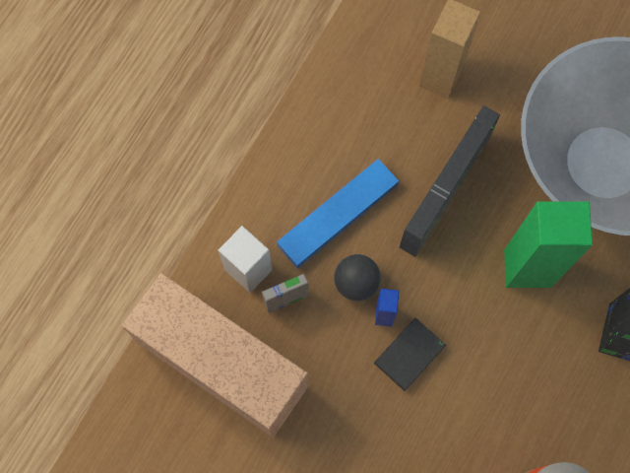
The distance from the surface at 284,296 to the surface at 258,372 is 8.2 centimetres.
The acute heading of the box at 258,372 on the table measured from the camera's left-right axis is 34°.
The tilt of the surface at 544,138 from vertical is 37°.
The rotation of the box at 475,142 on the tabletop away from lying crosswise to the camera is 58°.
